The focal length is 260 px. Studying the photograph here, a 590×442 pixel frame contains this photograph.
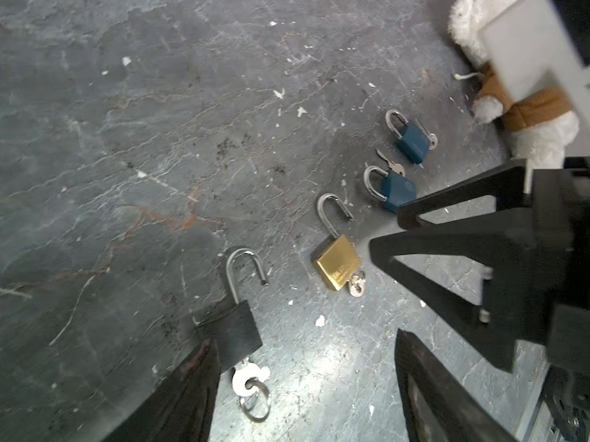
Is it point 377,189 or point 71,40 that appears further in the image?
point 377,189

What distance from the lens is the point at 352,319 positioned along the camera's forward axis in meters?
0.207

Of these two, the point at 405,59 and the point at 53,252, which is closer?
the point at 53,252

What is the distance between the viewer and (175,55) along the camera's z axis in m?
0.195

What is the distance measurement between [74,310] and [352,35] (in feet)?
1.128

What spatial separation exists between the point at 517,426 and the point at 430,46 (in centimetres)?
45.5

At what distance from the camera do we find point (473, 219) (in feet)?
0.364

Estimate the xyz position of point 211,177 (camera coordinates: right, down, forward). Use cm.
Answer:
(-5.9, -2.9, 18.5)

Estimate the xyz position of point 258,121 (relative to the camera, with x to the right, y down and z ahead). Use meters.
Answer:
(-0.030, -0.078, 0.212)

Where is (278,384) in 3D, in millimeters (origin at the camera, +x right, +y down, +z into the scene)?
(-10, 98, 173)

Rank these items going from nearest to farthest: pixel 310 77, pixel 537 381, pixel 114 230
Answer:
1. pixel 114 230
2. pixel 310 77
3. pixel 537 381

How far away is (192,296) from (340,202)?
133 millimetres

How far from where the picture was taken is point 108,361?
0.467 feet

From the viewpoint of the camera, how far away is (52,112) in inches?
6.12

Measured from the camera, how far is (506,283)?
9.8cm

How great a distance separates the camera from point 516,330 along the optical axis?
10.2 cm

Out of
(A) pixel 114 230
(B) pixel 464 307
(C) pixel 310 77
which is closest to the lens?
(B) pixel 464 307

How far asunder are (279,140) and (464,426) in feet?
0.653

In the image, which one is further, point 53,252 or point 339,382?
point 339,382

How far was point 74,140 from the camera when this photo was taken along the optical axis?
15.7 cm

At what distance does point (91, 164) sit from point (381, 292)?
0.224 m

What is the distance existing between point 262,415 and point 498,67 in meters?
0.205

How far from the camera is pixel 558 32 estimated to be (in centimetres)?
7.7
